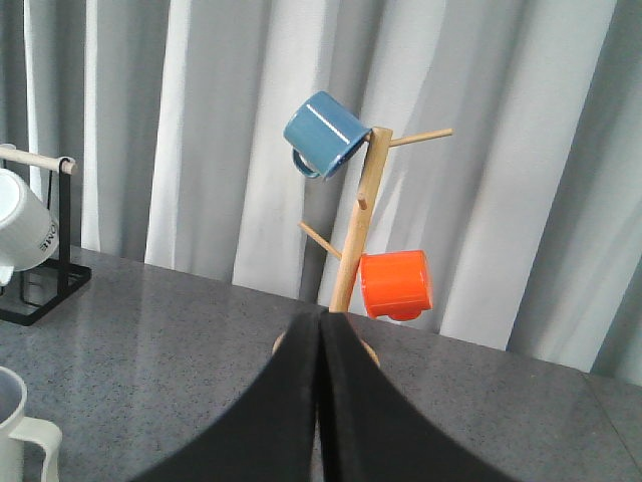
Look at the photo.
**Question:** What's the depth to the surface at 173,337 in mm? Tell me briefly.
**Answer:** Roughly 581 mm from the viewpoint.

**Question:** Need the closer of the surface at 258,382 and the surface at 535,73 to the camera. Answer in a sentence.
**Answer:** I'd say the surface at 258,382.

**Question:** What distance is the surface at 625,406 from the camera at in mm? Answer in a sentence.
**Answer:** Its depth is about 637 mm.

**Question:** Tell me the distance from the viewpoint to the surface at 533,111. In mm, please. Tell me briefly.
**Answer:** 590 mm from the camera.

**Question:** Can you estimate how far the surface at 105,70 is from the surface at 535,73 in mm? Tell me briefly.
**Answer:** Looks like 538 mm.

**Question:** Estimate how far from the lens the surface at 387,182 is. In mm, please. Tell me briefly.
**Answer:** Somewhere near 636 mm.

